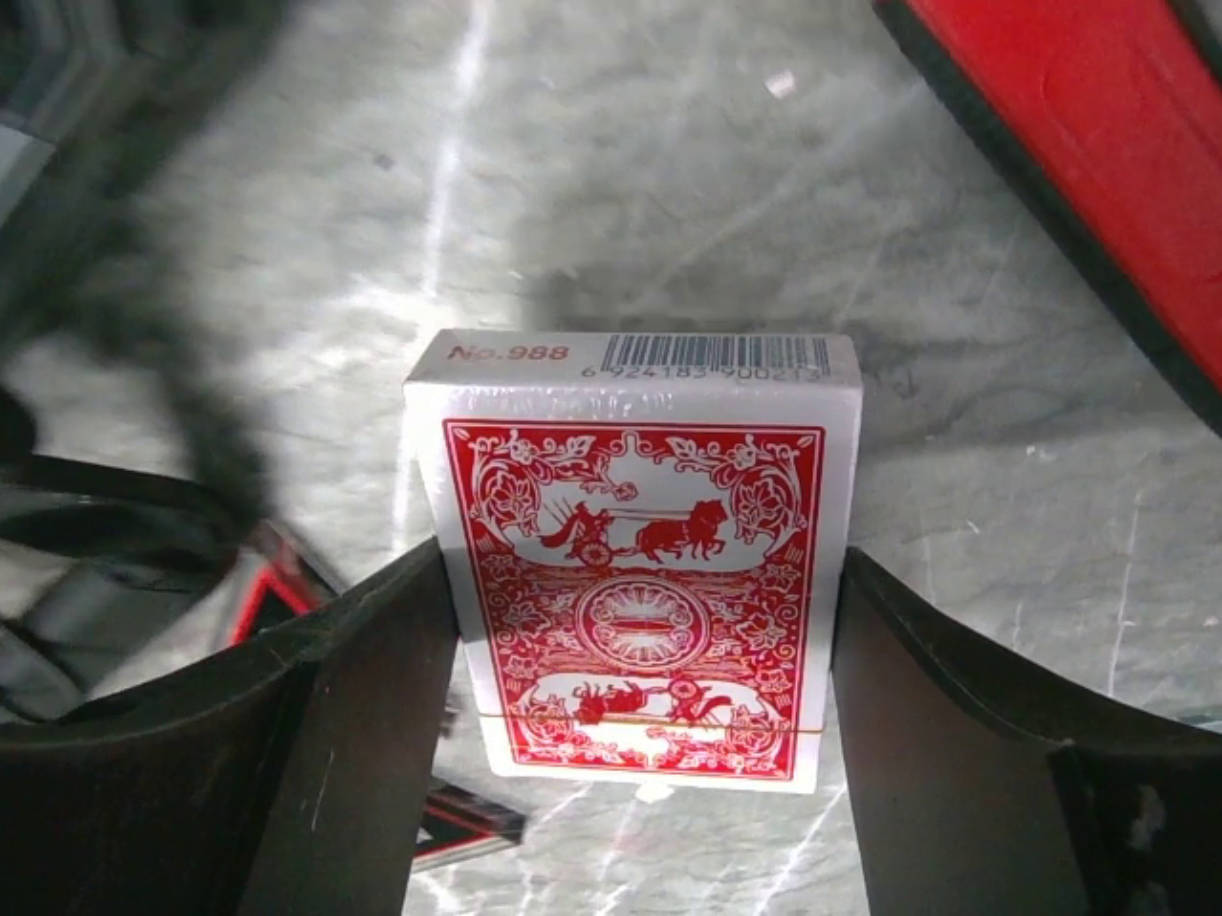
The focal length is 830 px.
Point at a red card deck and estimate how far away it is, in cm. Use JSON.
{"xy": [637, 574], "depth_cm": 13.1}
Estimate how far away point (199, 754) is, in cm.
6.6
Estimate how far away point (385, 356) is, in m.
0.16
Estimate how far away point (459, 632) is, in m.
0.14
